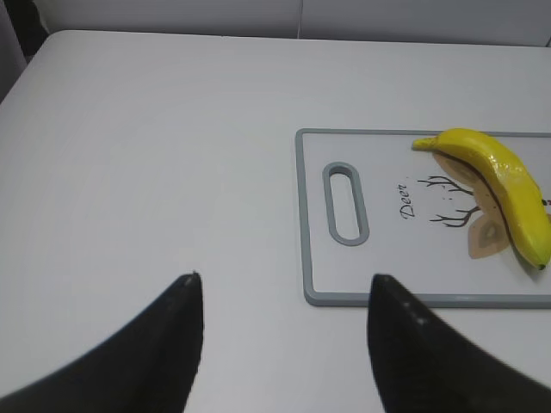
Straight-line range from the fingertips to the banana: 38.1cm.
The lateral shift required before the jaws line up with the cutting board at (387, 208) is 11.1cm to the right.
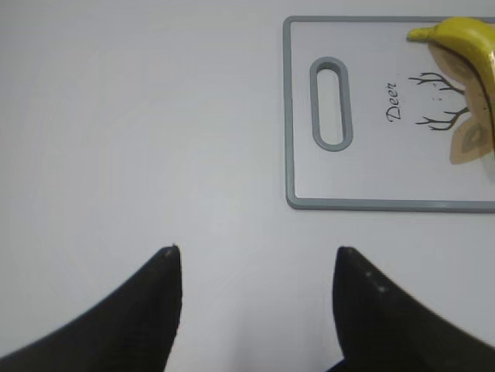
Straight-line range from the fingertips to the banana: 39.3cm.
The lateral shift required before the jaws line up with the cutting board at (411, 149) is 15.6cm to the right.
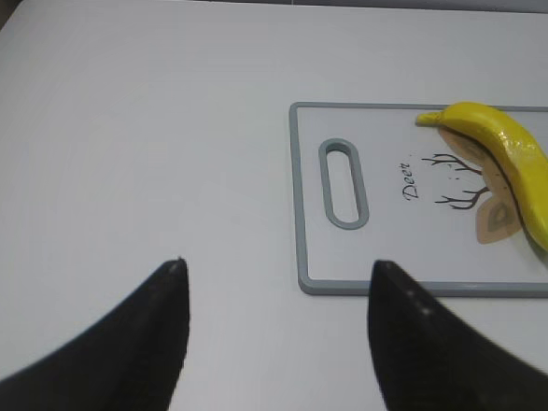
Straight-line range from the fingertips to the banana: 38.2cm.
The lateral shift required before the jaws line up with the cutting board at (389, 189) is 11.1cm to the right.
